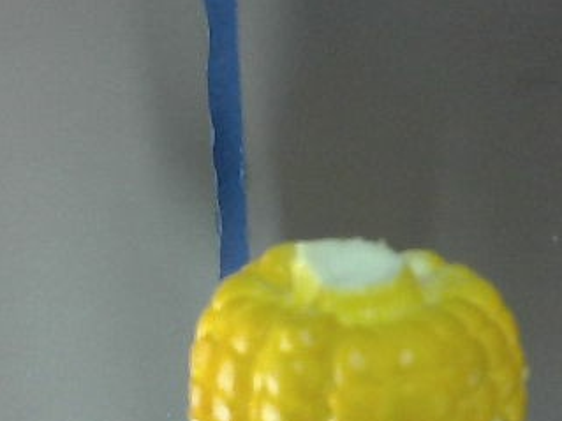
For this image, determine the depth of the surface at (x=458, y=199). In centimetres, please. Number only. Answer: 25.7
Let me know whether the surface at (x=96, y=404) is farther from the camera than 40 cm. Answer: No
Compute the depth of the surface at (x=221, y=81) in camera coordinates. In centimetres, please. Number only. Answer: 25.3
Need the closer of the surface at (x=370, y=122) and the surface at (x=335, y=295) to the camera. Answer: surface at (x=335, y=295)
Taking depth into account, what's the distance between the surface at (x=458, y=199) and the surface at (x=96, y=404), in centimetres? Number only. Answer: 14.1
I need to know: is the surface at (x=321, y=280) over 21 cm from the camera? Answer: No
